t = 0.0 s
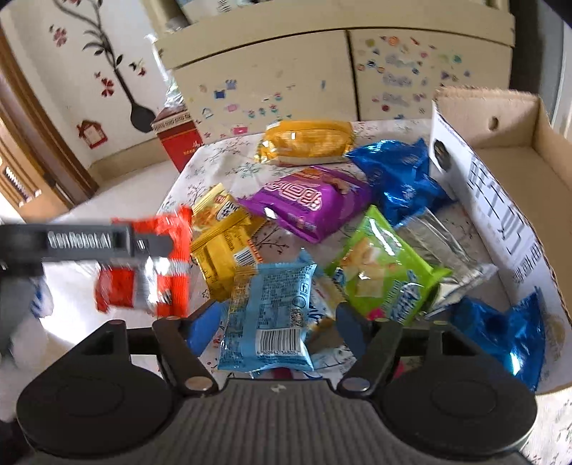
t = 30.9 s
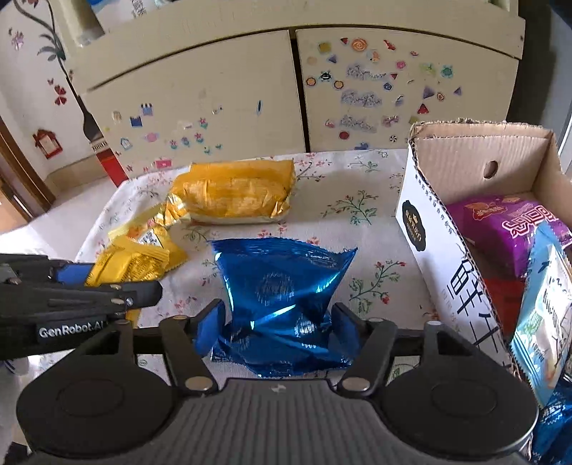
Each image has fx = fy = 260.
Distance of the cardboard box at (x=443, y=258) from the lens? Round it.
14 cm.
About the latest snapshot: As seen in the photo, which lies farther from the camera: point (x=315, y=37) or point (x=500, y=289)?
Point (x=315, y=37).
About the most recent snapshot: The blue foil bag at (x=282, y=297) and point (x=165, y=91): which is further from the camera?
Point (x=165, y=91).
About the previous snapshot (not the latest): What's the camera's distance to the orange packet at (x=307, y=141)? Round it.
30 cm.
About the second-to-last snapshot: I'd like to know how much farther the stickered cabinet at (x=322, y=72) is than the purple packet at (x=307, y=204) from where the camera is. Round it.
10 cm.
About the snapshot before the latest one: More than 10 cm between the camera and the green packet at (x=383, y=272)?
Yes.
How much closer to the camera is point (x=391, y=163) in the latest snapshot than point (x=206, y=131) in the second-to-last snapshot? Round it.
15 cm.
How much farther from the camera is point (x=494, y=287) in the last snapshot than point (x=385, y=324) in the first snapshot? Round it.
4 cm.
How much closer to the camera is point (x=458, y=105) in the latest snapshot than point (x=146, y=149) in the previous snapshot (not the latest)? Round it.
82 cm.
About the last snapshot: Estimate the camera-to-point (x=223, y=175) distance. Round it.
23 cm.
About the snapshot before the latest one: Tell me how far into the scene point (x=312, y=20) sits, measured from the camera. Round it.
25 cm.
